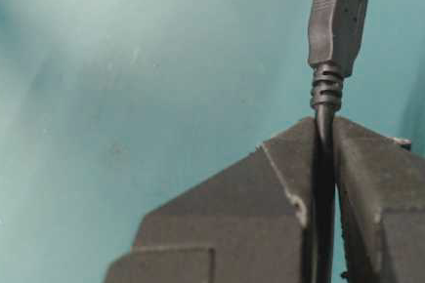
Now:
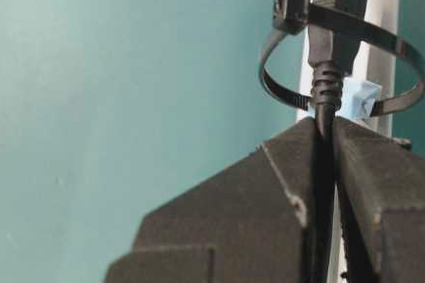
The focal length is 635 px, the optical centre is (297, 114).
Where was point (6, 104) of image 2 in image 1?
hidden
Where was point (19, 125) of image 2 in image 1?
hidden
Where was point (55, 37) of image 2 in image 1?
hidden
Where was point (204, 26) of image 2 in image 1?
out of view
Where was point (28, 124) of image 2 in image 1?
hidden
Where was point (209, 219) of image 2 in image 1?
on the gripper
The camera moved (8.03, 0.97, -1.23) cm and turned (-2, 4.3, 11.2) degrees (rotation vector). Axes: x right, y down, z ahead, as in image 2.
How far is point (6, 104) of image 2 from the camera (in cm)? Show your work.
In image 1: hidden, so can't triangulate
Depth by eye ≈ 21.7 cm
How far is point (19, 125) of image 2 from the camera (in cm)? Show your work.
In image 1: hidden, so can't triangulate
Depth by eye ≈ 21.5 cm
